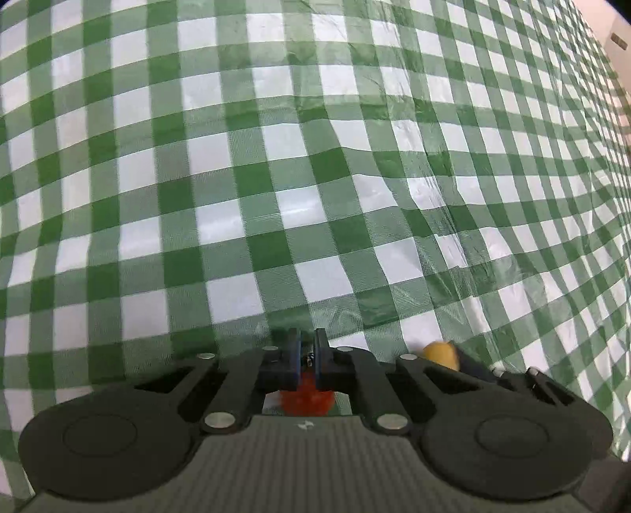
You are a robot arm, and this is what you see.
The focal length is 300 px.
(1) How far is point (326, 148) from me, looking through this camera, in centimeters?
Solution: 22.3 cm
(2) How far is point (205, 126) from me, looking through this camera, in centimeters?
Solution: 20.8 cm
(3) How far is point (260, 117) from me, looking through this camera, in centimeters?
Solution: 21.7 cm
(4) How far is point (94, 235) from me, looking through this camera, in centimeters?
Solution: 17.8 cm
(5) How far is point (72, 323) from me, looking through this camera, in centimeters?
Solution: 14.6 cm
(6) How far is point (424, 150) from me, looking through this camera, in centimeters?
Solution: 24.6 cm
